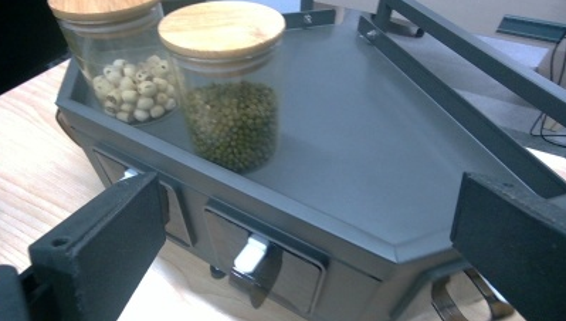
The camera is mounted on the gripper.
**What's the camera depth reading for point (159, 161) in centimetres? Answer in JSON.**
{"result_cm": 17.9}

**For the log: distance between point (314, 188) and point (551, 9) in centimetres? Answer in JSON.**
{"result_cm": 149.4}

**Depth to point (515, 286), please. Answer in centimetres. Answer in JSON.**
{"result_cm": 7.2}

